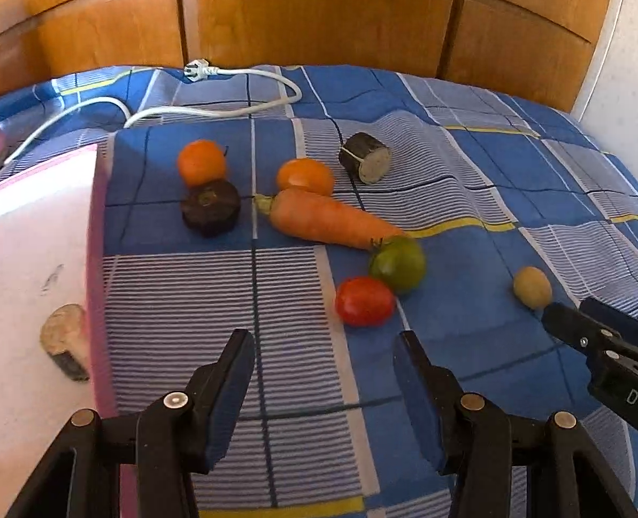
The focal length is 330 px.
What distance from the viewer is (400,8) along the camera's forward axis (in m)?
0.353

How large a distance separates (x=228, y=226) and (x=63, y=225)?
0.443 feet

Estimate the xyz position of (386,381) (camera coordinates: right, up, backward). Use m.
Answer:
(0.033, -0.060, -0.150)

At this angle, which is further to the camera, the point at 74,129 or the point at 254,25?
the point at 254,25

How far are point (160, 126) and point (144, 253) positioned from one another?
131mm

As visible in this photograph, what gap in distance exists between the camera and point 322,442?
0.422ft

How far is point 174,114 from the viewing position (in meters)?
0.263

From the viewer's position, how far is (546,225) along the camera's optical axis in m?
0.239

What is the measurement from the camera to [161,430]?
0.213 ft

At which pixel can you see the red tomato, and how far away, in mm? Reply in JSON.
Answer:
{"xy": [364, 301], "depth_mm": 160}

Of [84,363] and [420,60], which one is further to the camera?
[420,60]

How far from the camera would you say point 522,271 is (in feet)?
0.603

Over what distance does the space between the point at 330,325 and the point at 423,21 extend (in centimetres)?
45.6

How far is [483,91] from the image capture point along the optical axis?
1.397 feet

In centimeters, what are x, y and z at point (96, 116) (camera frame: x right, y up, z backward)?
(-26.8, 16.9, -30.1)

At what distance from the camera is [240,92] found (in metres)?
0.324

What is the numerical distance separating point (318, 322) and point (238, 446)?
76mm

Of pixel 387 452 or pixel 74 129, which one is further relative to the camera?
pixel 74 129
